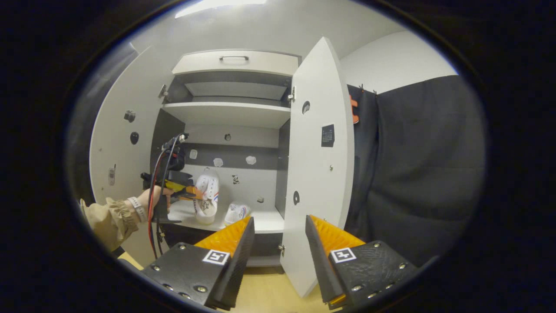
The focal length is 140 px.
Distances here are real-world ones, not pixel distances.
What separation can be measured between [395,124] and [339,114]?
99.8cm

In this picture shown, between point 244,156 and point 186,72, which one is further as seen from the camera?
point 244,156

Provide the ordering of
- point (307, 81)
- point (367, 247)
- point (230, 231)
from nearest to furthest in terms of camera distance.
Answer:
point (367, 247) < point (230, 231) < point (307, 81)

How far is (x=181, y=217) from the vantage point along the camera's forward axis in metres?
0.368

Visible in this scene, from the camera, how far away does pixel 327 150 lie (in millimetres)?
208

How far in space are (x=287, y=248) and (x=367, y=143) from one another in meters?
0.937

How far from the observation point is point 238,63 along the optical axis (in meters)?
0.360

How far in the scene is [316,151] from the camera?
0.241m

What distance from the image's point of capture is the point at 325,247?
0.271 ft

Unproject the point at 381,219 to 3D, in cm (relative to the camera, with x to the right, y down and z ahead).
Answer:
(77.6, 51.0, 74.8)

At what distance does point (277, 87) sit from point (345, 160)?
470 millimetres

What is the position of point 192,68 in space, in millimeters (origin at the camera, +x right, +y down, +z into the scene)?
(-306, -364, 315)

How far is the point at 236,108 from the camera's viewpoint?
0.393m

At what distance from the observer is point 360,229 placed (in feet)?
2.927

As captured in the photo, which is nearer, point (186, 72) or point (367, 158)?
point (186, 72)

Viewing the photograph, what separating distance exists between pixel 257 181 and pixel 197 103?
1.403 ft

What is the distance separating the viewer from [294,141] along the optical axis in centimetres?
36.5

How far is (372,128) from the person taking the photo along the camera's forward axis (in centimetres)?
88.4

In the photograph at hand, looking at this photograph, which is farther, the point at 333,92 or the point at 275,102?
the point at 275,102

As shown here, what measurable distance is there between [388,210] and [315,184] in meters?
0.946

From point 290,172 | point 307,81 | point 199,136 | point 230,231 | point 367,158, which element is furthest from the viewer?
point 367,158

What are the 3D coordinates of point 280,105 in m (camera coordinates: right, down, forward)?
(0.009, -0.297, 0.622)

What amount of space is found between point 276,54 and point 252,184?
2.070 ft
